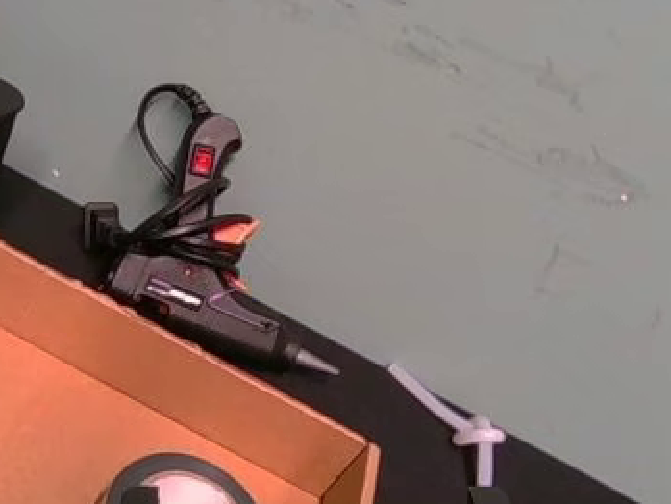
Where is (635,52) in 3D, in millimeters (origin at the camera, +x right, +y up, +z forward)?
(131, 87, 344)

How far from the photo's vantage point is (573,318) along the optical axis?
40.4 centimetres

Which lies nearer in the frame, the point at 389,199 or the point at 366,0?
the point at 366,0

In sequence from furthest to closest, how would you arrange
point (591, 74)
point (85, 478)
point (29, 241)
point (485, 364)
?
point (485, 364)
point (29, 241)
point (591, 74)
point (85, 478)

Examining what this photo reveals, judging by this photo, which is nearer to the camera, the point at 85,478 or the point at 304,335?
the point at 85,478

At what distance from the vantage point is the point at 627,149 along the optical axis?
363mm

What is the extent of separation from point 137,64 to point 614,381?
30.4cm

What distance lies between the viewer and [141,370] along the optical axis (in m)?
0.316

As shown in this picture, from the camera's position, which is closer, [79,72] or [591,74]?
[591,74]

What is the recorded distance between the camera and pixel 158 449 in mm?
306

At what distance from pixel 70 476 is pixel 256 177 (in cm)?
18.3

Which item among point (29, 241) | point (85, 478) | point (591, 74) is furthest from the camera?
point (29, 241)

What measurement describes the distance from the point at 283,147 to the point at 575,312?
0.175m

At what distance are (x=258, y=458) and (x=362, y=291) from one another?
12.4cm

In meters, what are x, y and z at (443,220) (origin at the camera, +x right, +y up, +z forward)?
(0.054, 0.016, 0.392)

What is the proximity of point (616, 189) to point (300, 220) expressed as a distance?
0.157 metres

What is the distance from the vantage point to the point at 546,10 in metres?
0.342

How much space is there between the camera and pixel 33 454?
27.4cm

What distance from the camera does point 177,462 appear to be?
0.896 feet

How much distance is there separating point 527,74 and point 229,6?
143mm

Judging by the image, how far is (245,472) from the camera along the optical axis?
0.320m

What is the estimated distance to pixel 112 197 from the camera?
41.8cm

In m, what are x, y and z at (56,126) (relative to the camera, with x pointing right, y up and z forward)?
(-0.152, 0.069, 0.406)
